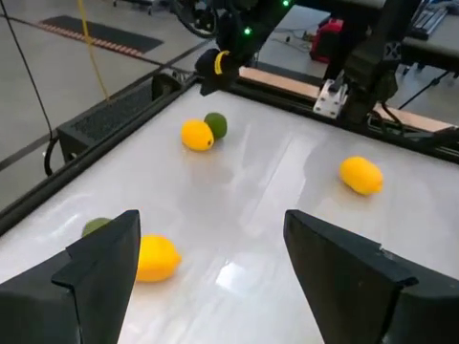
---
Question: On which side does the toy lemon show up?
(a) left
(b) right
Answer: a

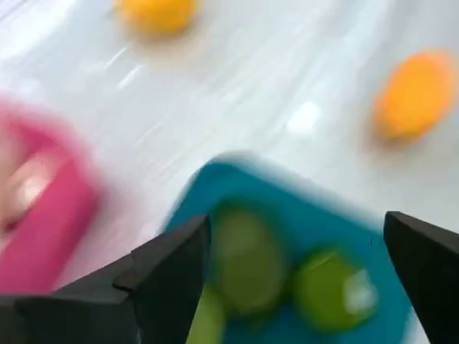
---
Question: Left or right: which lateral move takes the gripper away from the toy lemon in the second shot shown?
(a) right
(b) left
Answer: b

